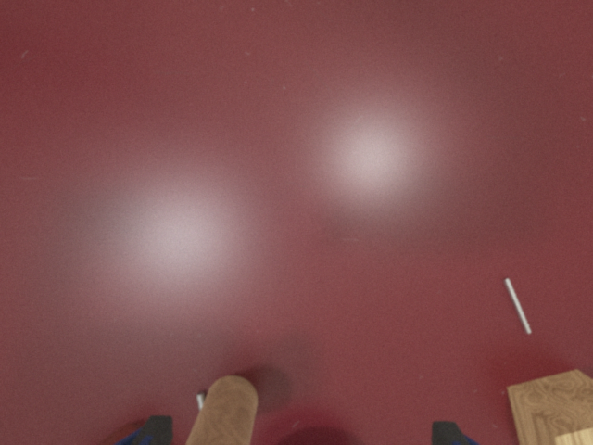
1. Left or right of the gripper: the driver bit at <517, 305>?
Right, judging by the image.
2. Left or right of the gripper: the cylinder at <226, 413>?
Left, judging by the image.
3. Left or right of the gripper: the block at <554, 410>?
Right, judging by the image.
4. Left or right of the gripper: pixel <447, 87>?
Right, judging by the image.
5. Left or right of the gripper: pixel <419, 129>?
Right, judging by the image.
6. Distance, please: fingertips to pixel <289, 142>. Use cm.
19.7 centimetres.
